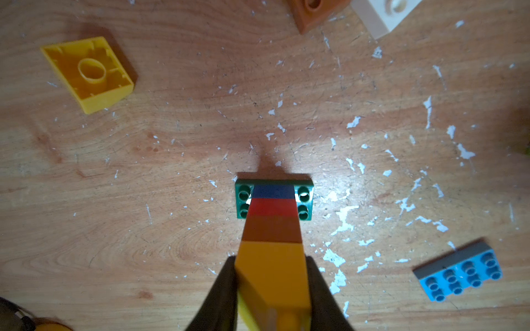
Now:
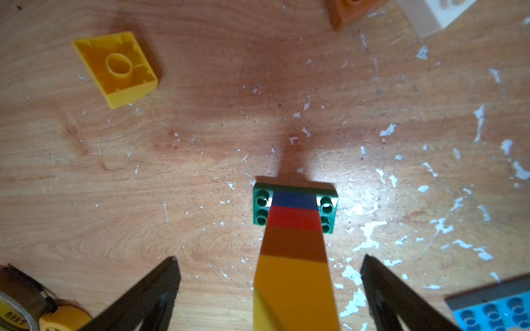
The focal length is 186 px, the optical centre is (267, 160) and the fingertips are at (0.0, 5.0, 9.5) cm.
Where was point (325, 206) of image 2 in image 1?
[303, 195]
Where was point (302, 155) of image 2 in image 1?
[279, 150]
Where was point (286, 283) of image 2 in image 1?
[264, 263]
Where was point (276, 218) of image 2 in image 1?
[256, 208]
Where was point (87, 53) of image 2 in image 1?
[57, 60]
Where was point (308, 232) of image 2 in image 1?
[285, 218]
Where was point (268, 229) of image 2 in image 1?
[249, 219]
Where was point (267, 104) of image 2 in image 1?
[243, 103]
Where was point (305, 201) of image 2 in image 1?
[284, 192]
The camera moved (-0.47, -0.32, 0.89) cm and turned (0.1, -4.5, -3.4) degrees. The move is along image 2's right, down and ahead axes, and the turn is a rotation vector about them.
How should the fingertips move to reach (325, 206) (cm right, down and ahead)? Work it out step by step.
In image 1: (303, 195)
Lens distortion: small
With the camera's turn undone = (303, 195) rotated by (-0.1, 4.5, 3.4) degrees = (316, 199)
Shift in x = 316 − 325 = -9 px, too small to triangulate
Depth by eye ≈ 13.9 cm
Right of the camera ≈ 4.4 cm
Down from the camera ≈ 3.2 cm
From the fingertips = (right, down, depth) − fingertips = (4.4, 3.2, 13.9) − (0.0, 5.0, 9.5) = (4.4, -1.8, 4.4) cm
Would closing now pinch that exact spot? no
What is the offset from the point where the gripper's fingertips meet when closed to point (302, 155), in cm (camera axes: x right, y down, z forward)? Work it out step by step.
In image 1: (279, 150)
Lens distortion: small
With the camera's turn undone = (279, 150) rotated by (-0.1, 4.5, 3.4) degrees = (294, 151)
Shift in x = 294 − 302 = -8 px, too small to triangulate
Depth by eye ≈ 13.9 cm
Right of the camera = (x − centre x) × depth / focal length = (302 − 267) × 13.9 / 186 = 2.6 cm
Down from the camera = (y − centre y) × depth / focal length = (155 − 160) × 13.9 / 186 = -0.4 cm
From the fingertips = (right, down, depth) − fingertips = (2.6, -0.4, 13.9) − (0.0, 5.0, 9.5) = (2.6, -5.4, 4.4) cm
Would closing now pinch that exact spot? no
